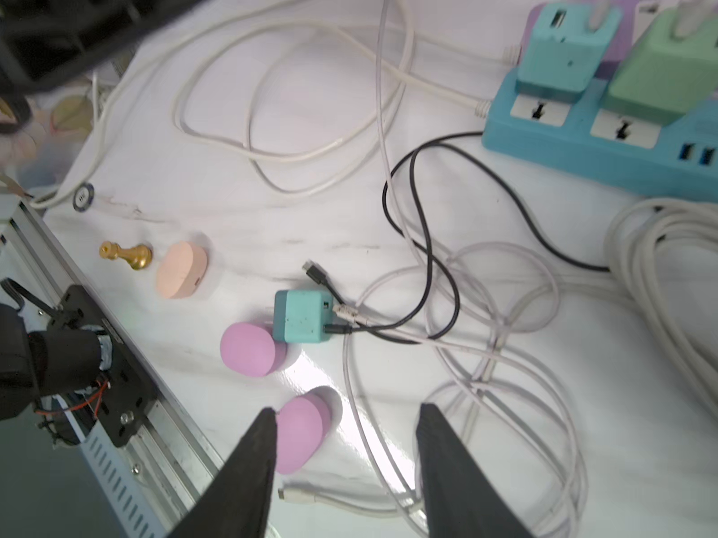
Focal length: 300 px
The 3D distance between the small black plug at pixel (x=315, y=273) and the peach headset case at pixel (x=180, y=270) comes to 145 millimeters.
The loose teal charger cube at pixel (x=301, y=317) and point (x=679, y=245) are 260 millimeters apart.
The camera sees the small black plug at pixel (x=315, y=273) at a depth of 274 millimeters.
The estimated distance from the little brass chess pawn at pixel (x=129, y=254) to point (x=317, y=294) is 241 millimeters.
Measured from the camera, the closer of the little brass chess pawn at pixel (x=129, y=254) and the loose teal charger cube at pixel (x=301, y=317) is the loose teal charger cube.
